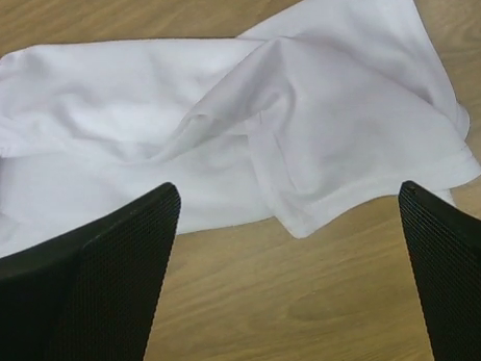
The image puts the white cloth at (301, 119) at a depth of 24 centimetres.
